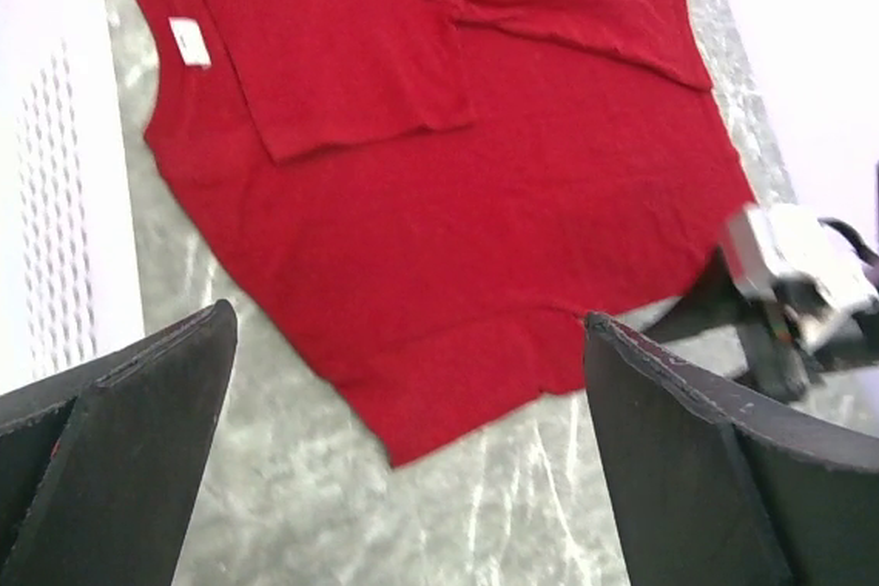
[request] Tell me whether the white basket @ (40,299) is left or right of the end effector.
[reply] left
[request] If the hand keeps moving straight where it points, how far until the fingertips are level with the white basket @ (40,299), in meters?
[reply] approximately 0.068 meters
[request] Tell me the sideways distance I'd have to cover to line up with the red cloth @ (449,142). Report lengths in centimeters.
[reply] right by 1.6 centimeters
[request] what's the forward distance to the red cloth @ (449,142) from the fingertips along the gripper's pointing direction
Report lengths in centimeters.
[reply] approximately 28.0 centimeters
